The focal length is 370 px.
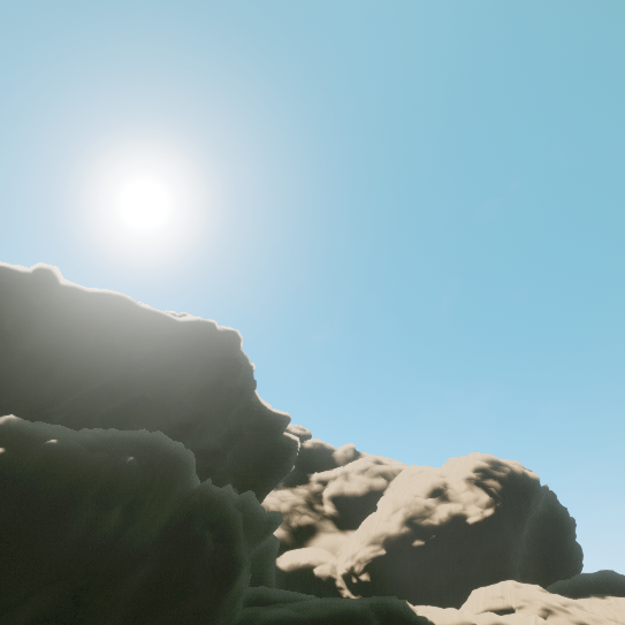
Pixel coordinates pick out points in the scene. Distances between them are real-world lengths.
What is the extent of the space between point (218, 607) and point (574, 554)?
90.3 meters

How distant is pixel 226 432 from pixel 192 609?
28.5 metres

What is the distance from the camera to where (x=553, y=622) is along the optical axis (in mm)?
44060

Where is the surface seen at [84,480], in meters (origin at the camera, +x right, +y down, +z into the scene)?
(-8.12, 6.00, 12.55)

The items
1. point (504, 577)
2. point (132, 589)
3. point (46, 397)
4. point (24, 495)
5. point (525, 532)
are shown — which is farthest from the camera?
point (525, 532)

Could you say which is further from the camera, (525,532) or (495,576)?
(525,532)

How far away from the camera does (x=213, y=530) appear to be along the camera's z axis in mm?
16200

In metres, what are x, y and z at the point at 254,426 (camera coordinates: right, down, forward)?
(-7.59, 14.84, 46.95)

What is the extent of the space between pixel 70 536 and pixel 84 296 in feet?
91.4

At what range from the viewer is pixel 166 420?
33.3 meters

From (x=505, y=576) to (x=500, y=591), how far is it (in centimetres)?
1591

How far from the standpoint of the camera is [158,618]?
39.7ft

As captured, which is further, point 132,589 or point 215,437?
point 215,437

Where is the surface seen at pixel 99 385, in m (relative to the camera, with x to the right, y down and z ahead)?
(-18.08, 6.23, 30.05)

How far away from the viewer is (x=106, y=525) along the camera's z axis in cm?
1316

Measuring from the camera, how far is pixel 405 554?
216 ft

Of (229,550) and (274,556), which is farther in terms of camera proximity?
(274,556)

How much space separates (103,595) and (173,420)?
2308 centimetres

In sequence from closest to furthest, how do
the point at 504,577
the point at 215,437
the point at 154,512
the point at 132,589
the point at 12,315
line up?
the point at 132,589, the point at 154,512, the point at 12,315, the point at 215,437, the point at 504,577

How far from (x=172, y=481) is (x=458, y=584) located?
67.4 metres

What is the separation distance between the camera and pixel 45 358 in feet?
99.8

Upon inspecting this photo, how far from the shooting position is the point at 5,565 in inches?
408

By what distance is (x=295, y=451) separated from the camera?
53.8 m
